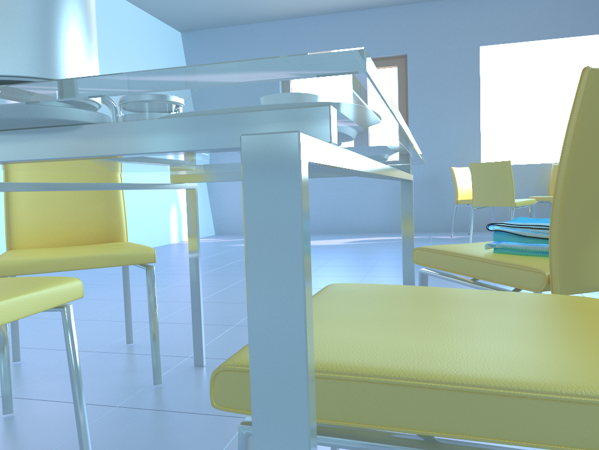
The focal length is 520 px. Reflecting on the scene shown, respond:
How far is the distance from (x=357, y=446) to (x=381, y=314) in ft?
0.68

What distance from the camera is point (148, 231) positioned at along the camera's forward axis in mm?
5132

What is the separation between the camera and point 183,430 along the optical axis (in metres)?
1.16

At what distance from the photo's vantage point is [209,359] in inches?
64.6

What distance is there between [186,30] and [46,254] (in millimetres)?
5550

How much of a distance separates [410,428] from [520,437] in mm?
78

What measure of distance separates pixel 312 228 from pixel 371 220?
71 centimetres

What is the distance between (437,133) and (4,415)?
517cm

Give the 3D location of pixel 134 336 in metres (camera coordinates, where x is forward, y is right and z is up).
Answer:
(1.94, -0.62, -0.42)

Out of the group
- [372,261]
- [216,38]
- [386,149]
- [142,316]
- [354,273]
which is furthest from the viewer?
[216,38]

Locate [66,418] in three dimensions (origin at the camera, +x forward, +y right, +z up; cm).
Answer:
(124, -56, -46)

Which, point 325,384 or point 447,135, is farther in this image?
point 447,135

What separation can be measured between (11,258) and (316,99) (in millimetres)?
1203

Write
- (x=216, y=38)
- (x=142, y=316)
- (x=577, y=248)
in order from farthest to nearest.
(x=216, y=38), (x=142, y=316), (x=577, y=248)

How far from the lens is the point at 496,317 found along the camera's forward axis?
584mm

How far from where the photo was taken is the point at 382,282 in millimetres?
2855

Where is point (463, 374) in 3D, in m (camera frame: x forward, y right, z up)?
(0.40, 0.13, -0.11)

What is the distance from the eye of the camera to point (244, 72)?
260 millimetres

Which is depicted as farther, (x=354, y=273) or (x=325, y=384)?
(x=354, y=273)

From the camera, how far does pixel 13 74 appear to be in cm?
36

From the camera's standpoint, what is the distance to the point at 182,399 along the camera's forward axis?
4.35 feet

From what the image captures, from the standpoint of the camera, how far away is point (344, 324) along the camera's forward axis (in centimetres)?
56

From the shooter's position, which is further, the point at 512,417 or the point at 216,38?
the point at 216,38
